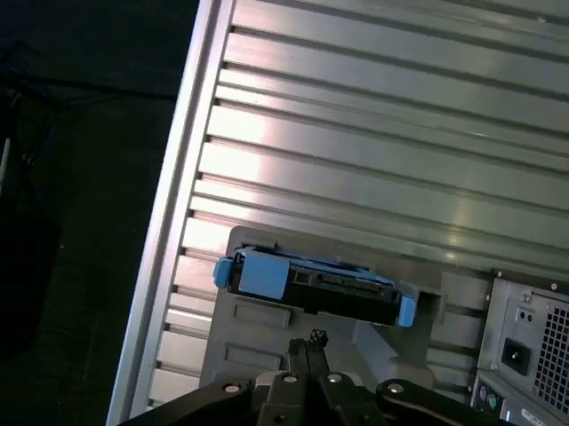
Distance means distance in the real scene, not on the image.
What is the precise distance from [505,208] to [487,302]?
9.8 cm

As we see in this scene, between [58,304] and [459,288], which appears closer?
[459,288]

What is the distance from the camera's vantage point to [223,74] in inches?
14.46

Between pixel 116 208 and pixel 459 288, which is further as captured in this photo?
pixel 116 208

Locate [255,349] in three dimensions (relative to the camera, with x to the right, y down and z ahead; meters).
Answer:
(-0.027, 0.130, 0.348)

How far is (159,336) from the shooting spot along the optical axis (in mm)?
360

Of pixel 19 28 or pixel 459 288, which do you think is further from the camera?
pixel 19 28

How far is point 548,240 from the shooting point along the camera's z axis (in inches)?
14.10

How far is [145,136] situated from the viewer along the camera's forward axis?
118.0 cm

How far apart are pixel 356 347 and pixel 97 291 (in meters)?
1.073

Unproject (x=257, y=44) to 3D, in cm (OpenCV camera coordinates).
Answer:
(-2.7, -18.2, 36.7)

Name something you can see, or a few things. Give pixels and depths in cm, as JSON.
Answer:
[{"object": "disk", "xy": [311, 286], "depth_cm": 20.6}]

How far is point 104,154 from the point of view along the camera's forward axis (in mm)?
1182

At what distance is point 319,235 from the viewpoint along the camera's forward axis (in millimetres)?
361

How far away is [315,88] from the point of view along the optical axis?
14.37 inches

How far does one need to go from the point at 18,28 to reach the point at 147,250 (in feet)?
4.442

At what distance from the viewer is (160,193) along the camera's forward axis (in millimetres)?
364

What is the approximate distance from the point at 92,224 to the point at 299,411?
1257 mm
